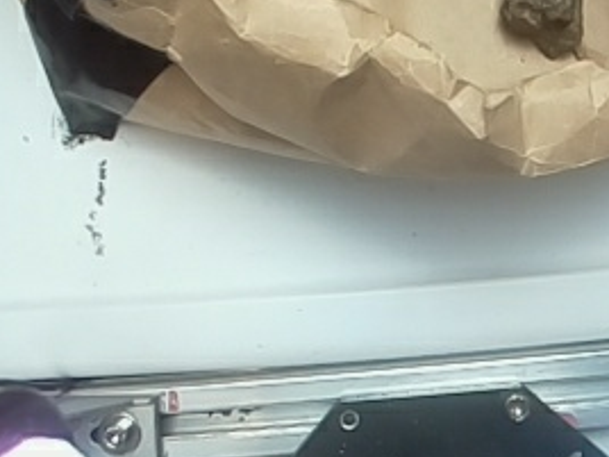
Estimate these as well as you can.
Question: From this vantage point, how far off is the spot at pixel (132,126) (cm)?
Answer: 28.8

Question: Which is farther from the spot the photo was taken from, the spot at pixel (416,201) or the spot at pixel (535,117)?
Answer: spot at pixel (416,201)

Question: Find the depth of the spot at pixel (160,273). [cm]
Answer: 28.8

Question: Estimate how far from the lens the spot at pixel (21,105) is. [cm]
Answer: 29.1

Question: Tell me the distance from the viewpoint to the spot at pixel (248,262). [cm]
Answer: 28.6

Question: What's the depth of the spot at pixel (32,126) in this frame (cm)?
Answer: 29.1

